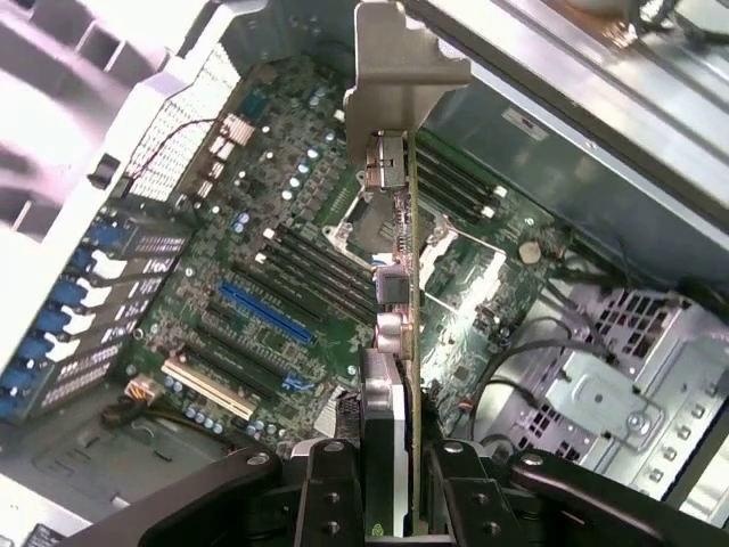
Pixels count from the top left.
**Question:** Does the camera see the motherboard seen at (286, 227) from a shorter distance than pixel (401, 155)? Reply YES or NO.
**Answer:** NO.

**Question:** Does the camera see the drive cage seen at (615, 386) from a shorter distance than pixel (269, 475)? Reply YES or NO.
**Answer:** NO.

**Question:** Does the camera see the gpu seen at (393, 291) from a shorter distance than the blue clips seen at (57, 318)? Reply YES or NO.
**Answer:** YES.

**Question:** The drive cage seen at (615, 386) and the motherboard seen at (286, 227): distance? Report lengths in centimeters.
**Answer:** Approximately 28.1 centimeters.

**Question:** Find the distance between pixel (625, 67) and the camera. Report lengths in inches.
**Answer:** Approximately 16.1 inches.

